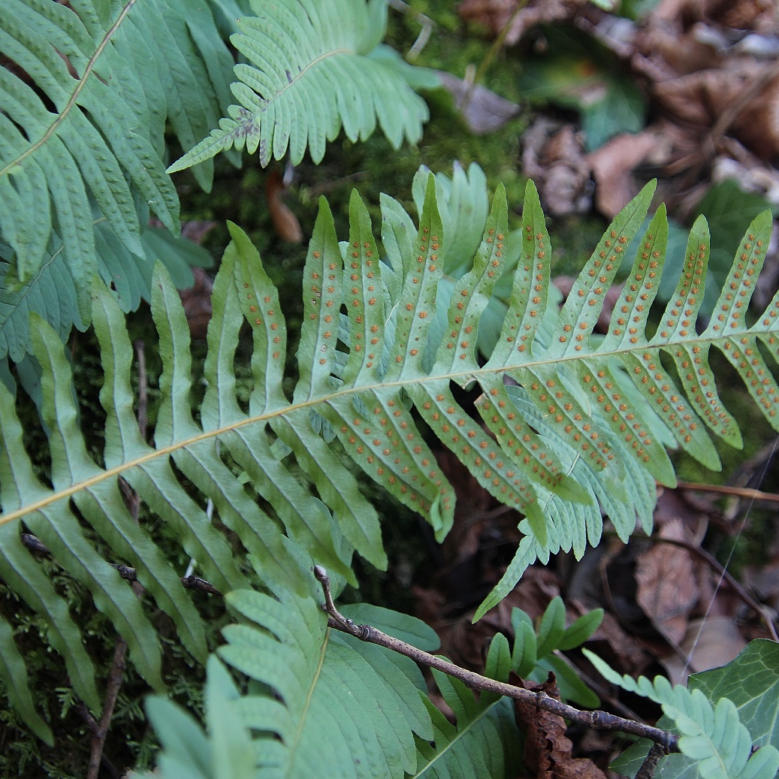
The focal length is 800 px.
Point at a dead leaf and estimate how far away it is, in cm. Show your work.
Location: (668, 583)
Edge pixels: (668, 522), (671, 644)
Span in the image = √((671 - 668)² + (644 - 522)²) = 122 px
Real span ≈ 3.6 cm
Distance = focal length × real span / span in the image = 800 × 3.6 / 122 = 23.6 cm
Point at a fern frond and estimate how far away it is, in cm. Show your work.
Location: (495, 713)
Edge pixels: (430, 776), (598, 610)
Span in the image = √((598 - 430)² + (776 - 610)²) = 236 px
Real span ≈ 5.3 cm
Distance = focal length × real span / span in the image = 800 × 5.3 / 236 = 18.0 cm
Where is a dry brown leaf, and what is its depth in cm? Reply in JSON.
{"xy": [753, 116], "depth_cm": 32.3}
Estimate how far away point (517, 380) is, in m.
0.17
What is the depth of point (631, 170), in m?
0.31
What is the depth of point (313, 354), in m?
0.16
